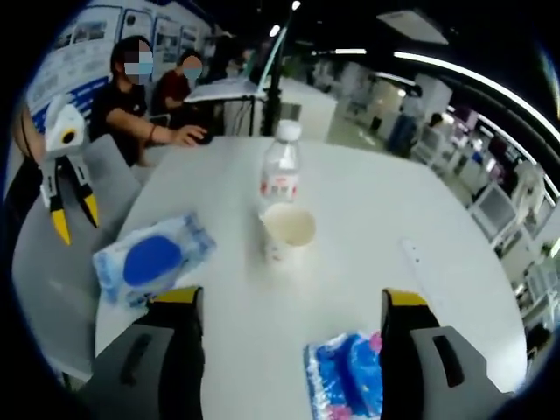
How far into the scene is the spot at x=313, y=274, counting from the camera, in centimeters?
~27.1 cm
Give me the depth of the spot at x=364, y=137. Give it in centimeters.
~332.8 cm
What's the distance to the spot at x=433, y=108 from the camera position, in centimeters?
~262.4 cm
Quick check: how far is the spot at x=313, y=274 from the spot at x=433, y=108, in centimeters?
~445.7 cm
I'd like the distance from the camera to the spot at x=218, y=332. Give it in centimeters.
~18.2 cm
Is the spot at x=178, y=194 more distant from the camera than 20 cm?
yes
